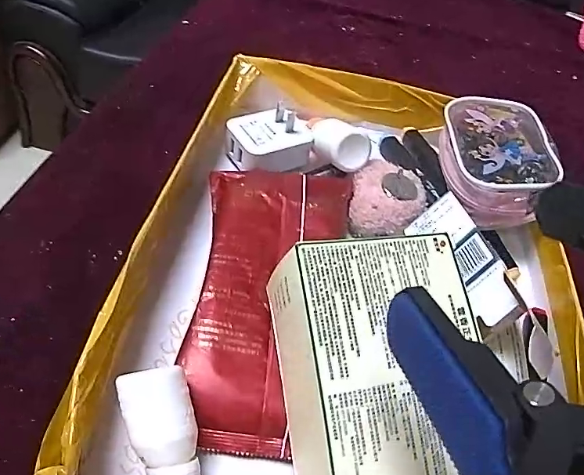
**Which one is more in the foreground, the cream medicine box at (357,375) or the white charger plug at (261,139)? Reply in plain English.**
The cream medicine box is nearer.

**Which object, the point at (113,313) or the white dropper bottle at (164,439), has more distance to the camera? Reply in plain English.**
It's the point at (113,313).

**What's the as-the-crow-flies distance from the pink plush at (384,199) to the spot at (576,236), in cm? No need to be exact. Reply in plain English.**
It comes to 15 centimeters.

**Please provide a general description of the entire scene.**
A shallow box edged with yellow tape rests on a dark maroon cloth and holds an assortment of small items. Among them are a shiny red packet, a cream printed box, a white plug adapter, a fuzzy pink object and a clear-lidded pink container. Part of a black piece of furniture is visible in the background.

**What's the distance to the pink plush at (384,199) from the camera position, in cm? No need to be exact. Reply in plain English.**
Around 28 centimeters.

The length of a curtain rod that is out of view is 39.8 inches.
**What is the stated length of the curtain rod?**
39.8 inches

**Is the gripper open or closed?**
The gripper appears to be open.

